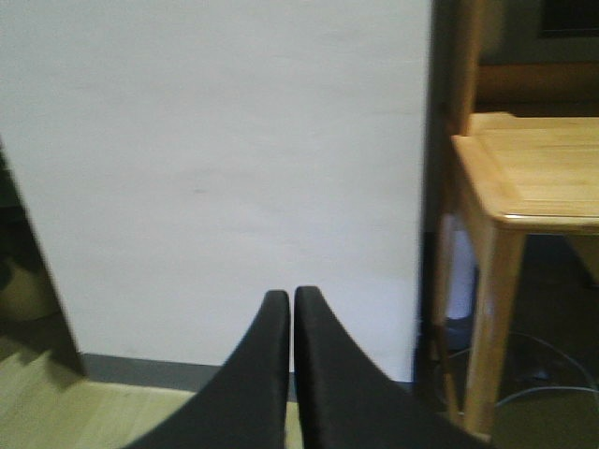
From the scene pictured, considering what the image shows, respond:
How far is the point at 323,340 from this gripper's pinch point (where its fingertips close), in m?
0.030

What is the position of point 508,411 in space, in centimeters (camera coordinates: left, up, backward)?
(-55.2, -51.9, -118.4)

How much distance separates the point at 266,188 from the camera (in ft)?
3.115

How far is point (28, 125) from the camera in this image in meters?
0.986

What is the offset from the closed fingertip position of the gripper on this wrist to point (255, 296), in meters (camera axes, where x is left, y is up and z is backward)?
(0.080, -0.182, -0.965)

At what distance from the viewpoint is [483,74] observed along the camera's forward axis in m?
0.988

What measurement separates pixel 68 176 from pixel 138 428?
67.3cm

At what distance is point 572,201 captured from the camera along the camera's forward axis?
0.602m

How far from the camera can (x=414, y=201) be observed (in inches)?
35.62

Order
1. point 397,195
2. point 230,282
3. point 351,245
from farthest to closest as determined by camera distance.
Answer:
point 230,282, point 351,245, point 397,195

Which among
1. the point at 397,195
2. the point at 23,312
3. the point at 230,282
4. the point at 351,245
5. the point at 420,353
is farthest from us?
the point at 23,312

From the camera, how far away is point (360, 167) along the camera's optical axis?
2.930 feet

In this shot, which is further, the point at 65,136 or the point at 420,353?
the point at 420,353

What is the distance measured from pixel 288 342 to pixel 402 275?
3.074ft

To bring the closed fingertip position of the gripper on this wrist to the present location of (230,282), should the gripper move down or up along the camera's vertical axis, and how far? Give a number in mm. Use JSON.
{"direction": "down", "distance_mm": 148}

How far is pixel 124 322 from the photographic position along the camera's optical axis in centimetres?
121.4

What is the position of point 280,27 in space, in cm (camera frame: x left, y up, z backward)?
(1.5, 30.3, -79.6)

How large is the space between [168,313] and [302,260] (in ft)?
1.282

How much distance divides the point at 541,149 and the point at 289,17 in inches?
18.38

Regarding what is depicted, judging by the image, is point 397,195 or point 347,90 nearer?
point 347,90

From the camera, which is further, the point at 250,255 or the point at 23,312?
the point at 23,312

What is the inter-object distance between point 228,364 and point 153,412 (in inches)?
52.08

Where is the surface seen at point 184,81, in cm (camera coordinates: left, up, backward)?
(19.5, 23.1, -87.3)

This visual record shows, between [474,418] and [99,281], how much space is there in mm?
882

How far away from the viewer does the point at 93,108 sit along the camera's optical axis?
0.935m

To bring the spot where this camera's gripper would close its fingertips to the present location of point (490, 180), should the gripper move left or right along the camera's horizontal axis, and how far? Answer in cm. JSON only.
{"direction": "right", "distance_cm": 29.0}

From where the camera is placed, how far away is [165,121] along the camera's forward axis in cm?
92.0
